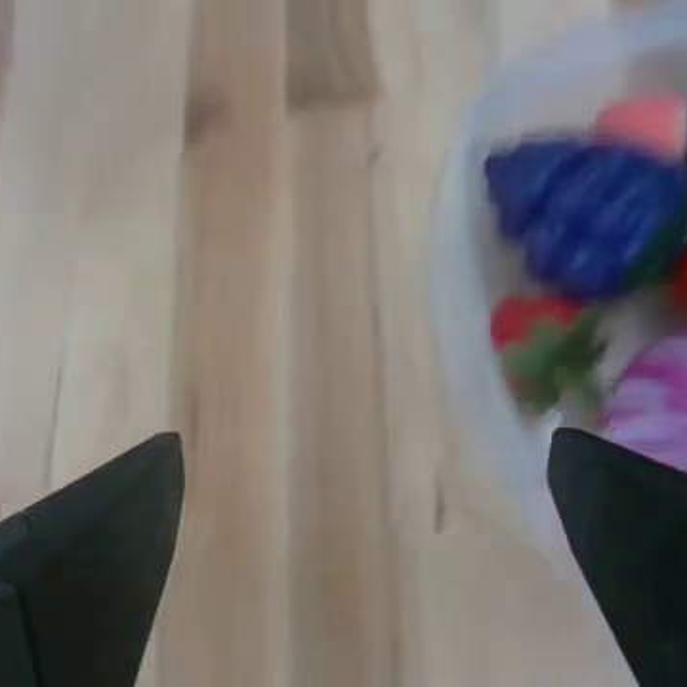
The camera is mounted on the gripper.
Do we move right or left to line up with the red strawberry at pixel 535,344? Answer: right
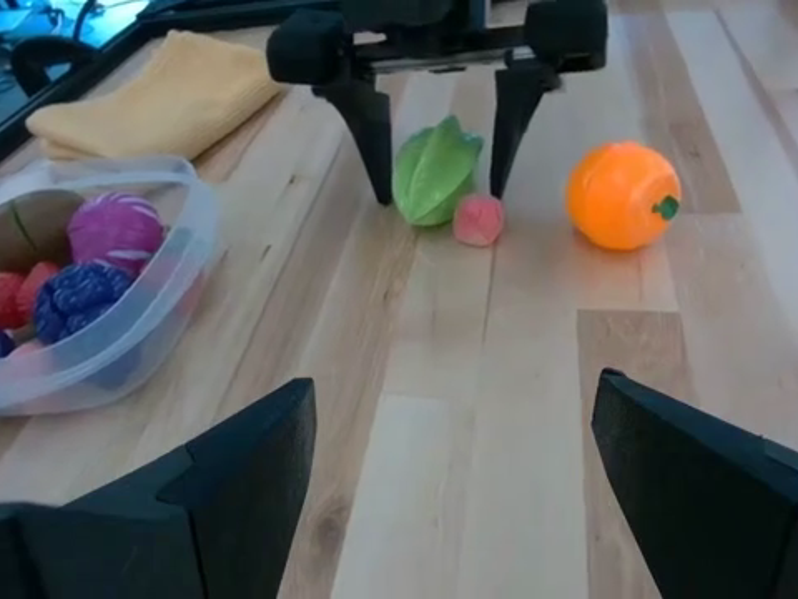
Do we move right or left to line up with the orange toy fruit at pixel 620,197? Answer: right
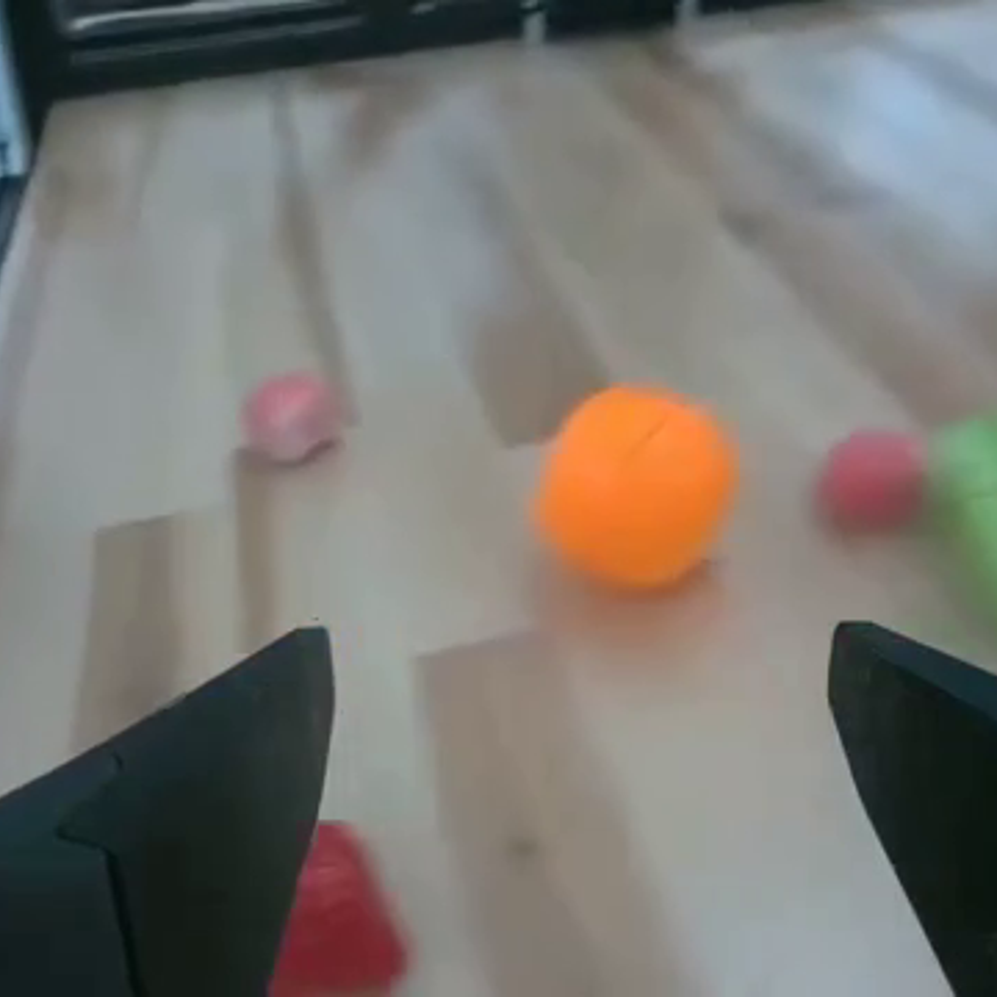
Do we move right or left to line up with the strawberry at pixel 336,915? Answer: left
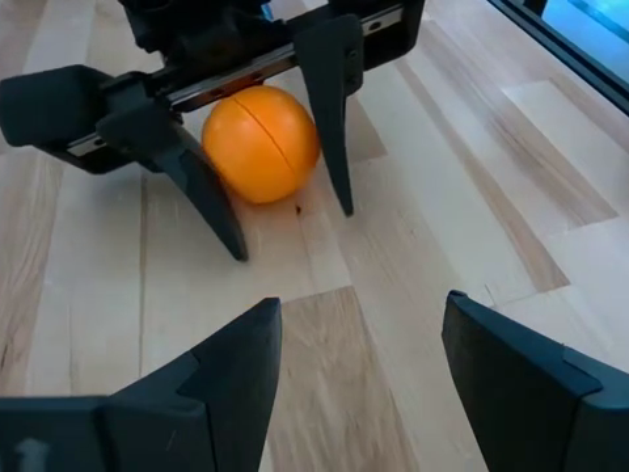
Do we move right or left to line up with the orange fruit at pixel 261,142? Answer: left
